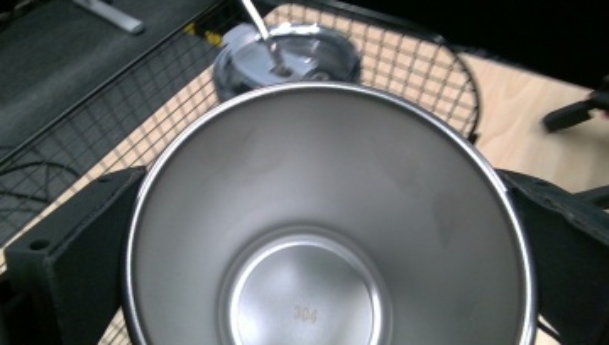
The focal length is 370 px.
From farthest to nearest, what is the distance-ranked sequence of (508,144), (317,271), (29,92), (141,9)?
(141,9), (29,92), (508,144), (317,271)

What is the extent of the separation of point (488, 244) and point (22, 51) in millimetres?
1974

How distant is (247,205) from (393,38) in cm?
46.8

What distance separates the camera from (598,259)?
2.60 inches

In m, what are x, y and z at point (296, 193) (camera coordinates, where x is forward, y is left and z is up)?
(0.115, 0.003, -0.007)

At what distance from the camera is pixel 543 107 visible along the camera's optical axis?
428 mm

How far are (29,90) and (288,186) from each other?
1.672m

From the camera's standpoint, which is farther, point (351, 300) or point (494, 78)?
point (494, 78)

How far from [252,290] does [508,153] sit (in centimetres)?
36.1

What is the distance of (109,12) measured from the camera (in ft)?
5.210

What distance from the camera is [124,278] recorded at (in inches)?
2.97

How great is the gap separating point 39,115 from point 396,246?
155.0cm

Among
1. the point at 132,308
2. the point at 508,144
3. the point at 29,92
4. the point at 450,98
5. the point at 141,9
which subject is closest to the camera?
the point at 132,308

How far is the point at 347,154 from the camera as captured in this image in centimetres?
10.5

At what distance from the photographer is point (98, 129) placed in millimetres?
1141

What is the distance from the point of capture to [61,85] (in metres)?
1.375

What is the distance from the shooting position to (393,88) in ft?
1.477

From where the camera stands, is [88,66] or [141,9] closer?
[88,66]

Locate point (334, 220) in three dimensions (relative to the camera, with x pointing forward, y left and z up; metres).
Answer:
(0.120, -0.009, -0.016)

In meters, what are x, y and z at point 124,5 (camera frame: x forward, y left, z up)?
(1.690, 0.863, 0.798)

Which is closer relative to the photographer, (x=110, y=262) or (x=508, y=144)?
(x=110, y=262)

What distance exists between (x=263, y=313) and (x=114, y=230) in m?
0.054

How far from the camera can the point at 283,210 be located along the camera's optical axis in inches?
4.63
